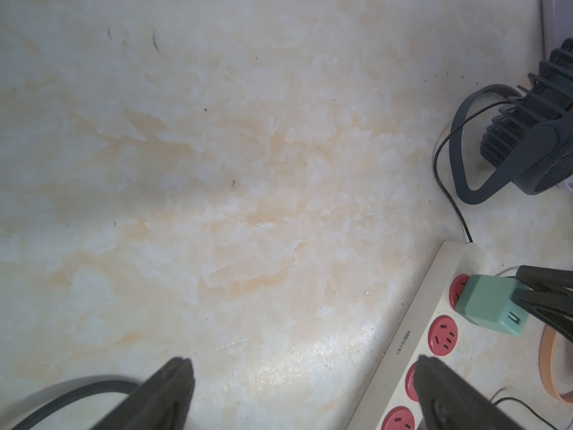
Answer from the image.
Give the horizontal offset in the image from the fingertips to the green plug. Use a full sentence. -> The side-to-side move that centers the gripper on the green plug is 6.6 in right.
how far is the dark fan in front of gripper along the direction its pointing
Use a full sentence. -> For the fingertips to be even with the dark fan, the arm must advance 5.5 in.
Estimate the left/right move needed to align the gripper with the dark fan. Use a full sentence. -> Centering the tool tip on the dark fan calls for a sideways translation of 7.9 in right.
Along the gripper's pointing direction, how far is the fingertip plane from the green plug? Use a full sentence. -> The fingertips would come level with the green plug after a forward move of 3.6 in.
I'd like to know the vertical offset, gripper frame, from my fingers' line to the dark fan. Use a full sentence. -> The gripper's vertical error to the dark fan, expressed in its own frame, is 3.1 in up.
